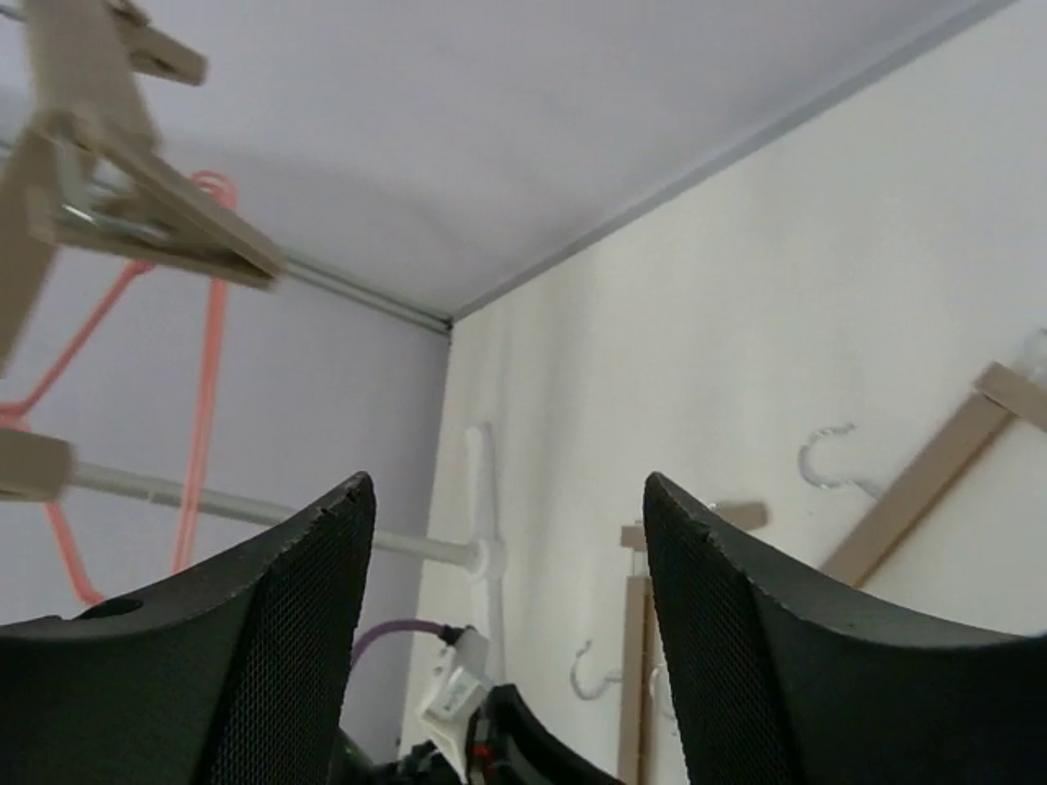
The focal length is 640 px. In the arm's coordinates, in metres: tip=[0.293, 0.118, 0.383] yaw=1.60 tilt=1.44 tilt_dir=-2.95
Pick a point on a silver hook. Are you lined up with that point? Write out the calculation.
Silver hook: at (812, 478)
Where the gripper would land if lowered straight down: (1030, 634)
Error right in the picture: about -0.106 m
Error up in the picture: about 0.128 m
Picture right, in the arm's axes = (cos(yaw), sin(yaw)) = (cos(1.60), sin(1.60)) = (-0.029, 1.000)
Picture up, in the arm's axes = (-sin(yaw), cos(yaw)) = (-1.000, -0.029)
Move = error right * picture right + error up * picture up = -0.106 * (-0.029, 1.000) + 0.128 * (-1.000, -0.029) = (-0.125, -0.110) m
Target = tip + move = (0.293, 0.118) + (-0.125, -0.110) = (0.168, 0.008) m
Length of the move = sqrt((-0.125)^2 + (-0.110)^2) = 0.167 m
Lined up (within 0.02 m)? 0.167 >= 0.02, so no
